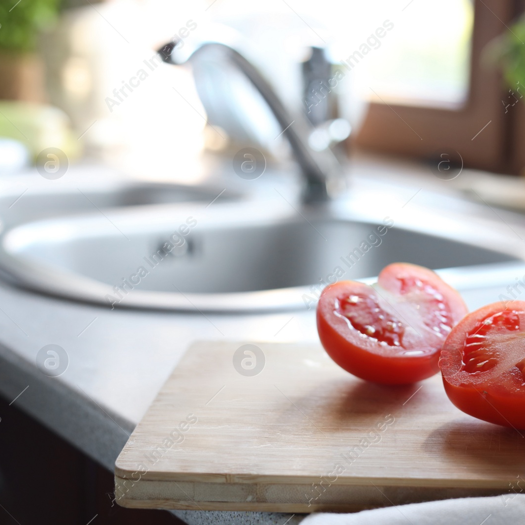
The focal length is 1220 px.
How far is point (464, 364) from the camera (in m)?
0.60
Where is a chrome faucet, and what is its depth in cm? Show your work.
Position in the image: (292, 128)
Edges: (188, 40), (342, 188)
Size in the image = sqrt((342 - 188)^2 + (188 - 40)^2) = 214 px
Real size: about 18.9 cm
Depth = focal length * real size / size in the image = 1220 * 18.9 / 214 = 107.7 cm
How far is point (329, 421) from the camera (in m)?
0.60
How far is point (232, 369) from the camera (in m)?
0.66
